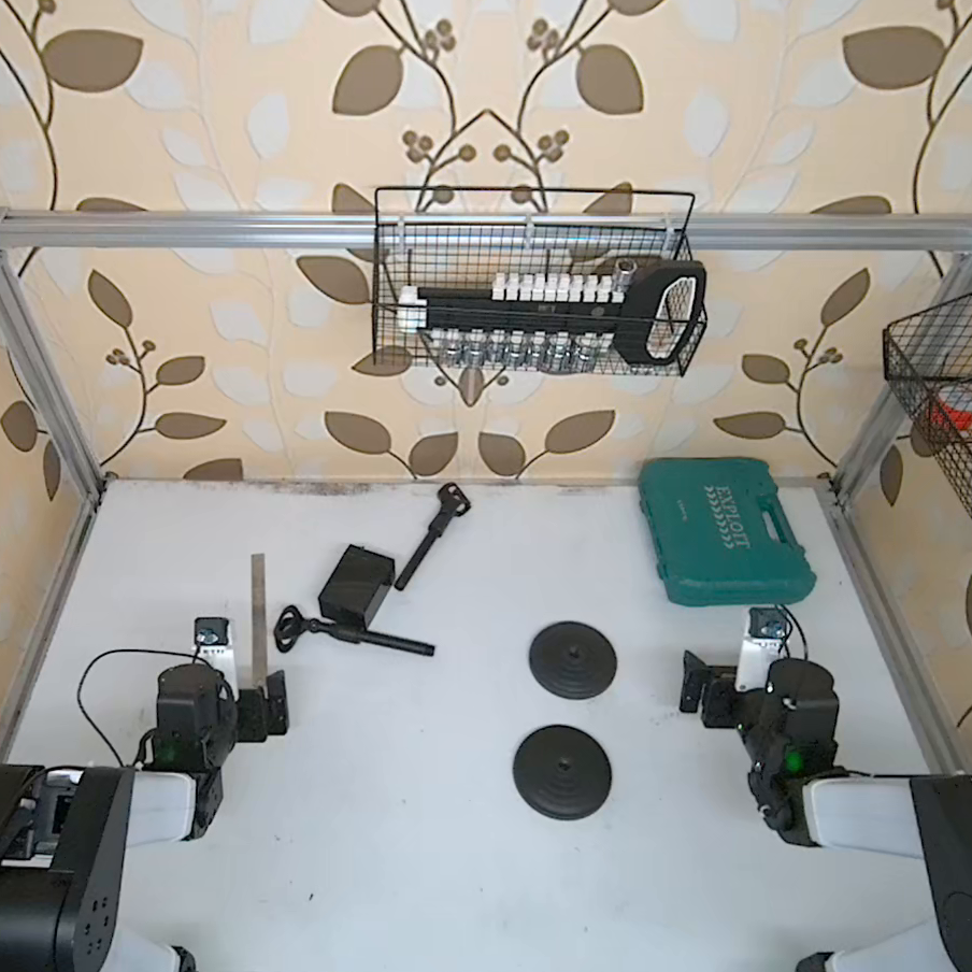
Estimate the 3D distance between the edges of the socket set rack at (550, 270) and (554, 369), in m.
0.11
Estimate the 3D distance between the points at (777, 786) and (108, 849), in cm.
57.3
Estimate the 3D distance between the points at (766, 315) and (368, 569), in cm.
62.3
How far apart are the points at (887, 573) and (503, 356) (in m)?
0.71
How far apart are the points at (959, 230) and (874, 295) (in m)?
0.11
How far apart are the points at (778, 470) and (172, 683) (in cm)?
96.0
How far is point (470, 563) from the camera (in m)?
1.13
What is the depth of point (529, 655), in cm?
102.5
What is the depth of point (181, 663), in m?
0.78
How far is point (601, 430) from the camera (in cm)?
119.0
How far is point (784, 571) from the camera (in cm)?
108.1
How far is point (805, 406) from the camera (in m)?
1.15
